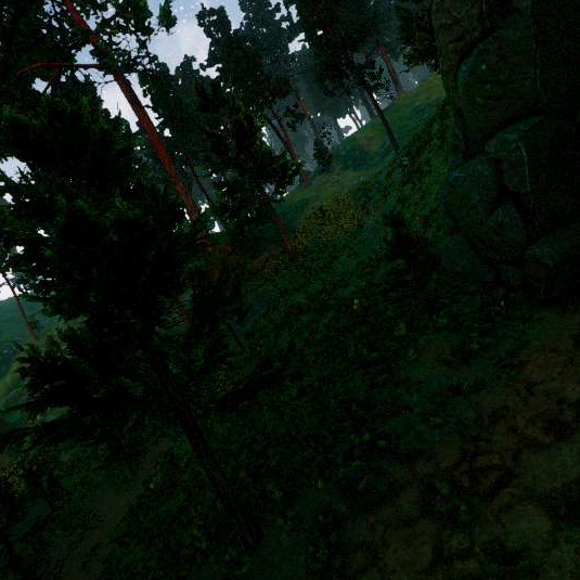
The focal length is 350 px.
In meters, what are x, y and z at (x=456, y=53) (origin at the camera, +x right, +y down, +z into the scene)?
(6.48, -9.20, 13.41)

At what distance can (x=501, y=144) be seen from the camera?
1124cm

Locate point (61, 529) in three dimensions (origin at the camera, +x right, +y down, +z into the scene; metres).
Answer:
(-11.85, 12.37, 17.97)

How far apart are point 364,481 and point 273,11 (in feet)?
308

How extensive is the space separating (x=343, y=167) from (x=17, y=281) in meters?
61.4

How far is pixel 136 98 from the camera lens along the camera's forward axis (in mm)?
34383

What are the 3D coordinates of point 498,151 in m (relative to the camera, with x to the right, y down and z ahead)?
(6.78, -4.54, 11.39)

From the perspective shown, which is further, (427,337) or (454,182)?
(454,182)

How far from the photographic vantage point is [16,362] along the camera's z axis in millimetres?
57855

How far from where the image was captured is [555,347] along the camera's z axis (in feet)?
29.5

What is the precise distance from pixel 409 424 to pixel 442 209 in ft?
31.6

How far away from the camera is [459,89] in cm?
1347

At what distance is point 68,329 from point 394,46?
85057mm

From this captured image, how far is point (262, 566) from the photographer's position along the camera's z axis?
7.88 m

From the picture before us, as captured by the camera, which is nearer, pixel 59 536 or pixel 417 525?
pixel 417 525

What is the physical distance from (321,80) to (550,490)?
47.3 metres

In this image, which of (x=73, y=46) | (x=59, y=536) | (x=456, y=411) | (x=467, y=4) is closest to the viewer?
(x=456, y=411)

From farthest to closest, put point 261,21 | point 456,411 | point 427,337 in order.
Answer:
point 261,21 > point 427,337 > point 456,411

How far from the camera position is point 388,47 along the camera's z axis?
72.3 meters

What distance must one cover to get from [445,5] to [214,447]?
64.6 ft

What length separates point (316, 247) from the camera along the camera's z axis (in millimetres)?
29217

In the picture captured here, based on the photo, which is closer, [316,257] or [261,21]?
[316,257]

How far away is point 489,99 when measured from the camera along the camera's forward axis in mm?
12379
